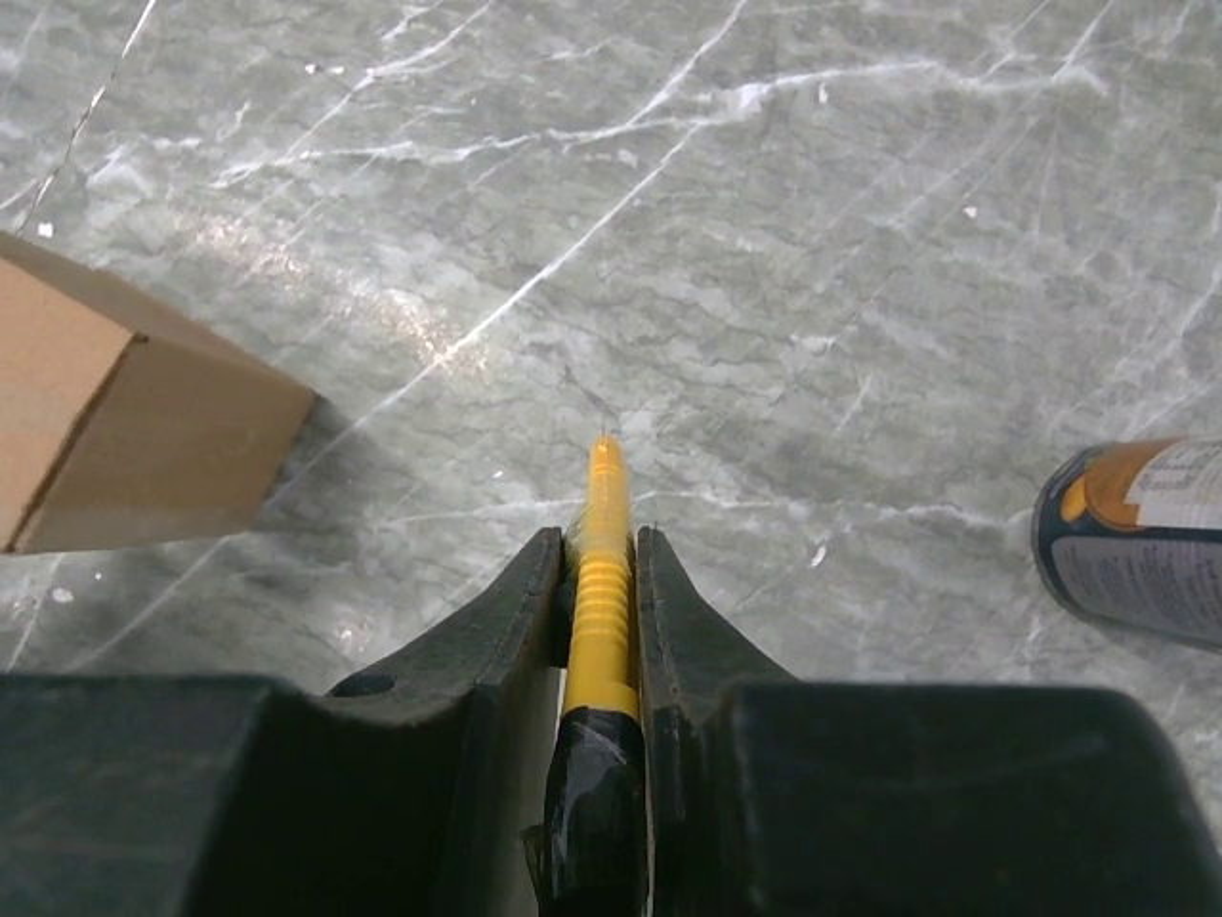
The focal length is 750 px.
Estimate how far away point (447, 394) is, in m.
0.293
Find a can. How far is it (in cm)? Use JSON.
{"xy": [1137, 541], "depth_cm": 23.7}
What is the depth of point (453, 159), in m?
0.299
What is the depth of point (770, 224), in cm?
30.1
